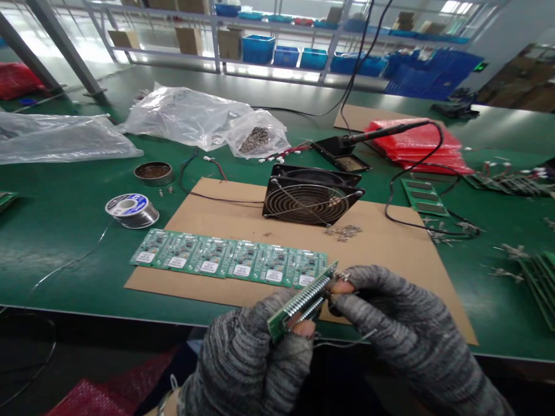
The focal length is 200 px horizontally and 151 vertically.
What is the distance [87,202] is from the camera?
1.059 ft

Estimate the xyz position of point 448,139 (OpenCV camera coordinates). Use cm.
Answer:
(42.7, -22.9, 51.8)

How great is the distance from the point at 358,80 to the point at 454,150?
5335mm

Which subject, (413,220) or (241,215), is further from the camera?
(413,220)

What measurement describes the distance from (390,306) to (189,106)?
51.2 cm

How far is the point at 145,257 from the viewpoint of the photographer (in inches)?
10.09

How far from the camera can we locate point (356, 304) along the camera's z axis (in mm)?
151

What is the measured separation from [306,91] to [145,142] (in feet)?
17.49

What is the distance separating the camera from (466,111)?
0.83 metres

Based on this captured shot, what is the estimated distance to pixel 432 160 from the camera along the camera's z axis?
1.651 ft

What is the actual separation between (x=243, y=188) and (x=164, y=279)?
23.4cm

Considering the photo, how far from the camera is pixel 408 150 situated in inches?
19.37

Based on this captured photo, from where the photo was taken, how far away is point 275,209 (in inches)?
11.87

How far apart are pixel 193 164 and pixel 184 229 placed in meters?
0.22

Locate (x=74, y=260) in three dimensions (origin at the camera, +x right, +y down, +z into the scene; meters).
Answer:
(-0.287, 0.098, 0.257)

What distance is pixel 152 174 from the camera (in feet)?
1.23

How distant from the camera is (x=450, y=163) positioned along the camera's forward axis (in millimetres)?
503

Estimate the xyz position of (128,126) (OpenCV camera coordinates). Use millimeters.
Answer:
(-370, -267, 456)

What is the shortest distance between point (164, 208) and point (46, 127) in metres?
0.40
